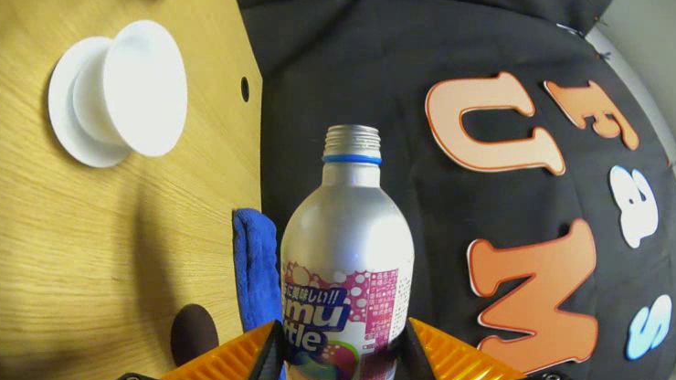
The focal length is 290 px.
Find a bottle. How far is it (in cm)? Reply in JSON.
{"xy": [347, 289], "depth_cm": 10.3}
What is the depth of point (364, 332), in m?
0.104
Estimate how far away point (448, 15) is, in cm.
62.0
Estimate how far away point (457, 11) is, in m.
0.633
